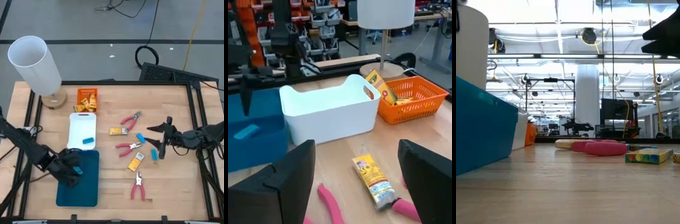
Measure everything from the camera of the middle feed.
[request] Which direction, left or right, aligns the end effector with the white tray at pixel <331, 112>?
[reply] left
[request] The white tray at pixel <331, 112>: still ahead of the fingertips after they advance 20 centimeters in the direction they face? (Y/N)
[reply] Y
